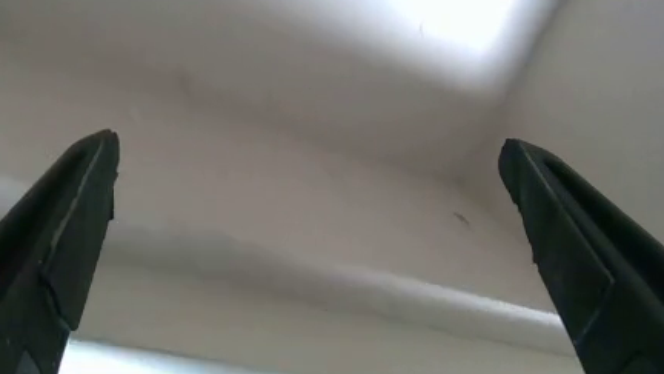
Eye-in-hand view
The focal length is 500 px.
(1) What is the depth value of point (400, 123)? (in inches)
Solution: 12.0 in
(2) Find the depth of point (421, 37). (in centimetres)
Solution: 28.4 cm
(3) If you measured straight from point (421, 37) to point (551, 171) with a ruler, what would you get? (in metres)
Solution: 0.188 m
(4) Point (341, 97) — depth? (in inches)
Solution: 11.4 in
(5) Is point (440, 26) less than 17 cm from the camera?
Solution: nope
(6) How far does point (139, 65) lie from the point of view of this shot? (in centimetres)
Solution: 25.2 cm
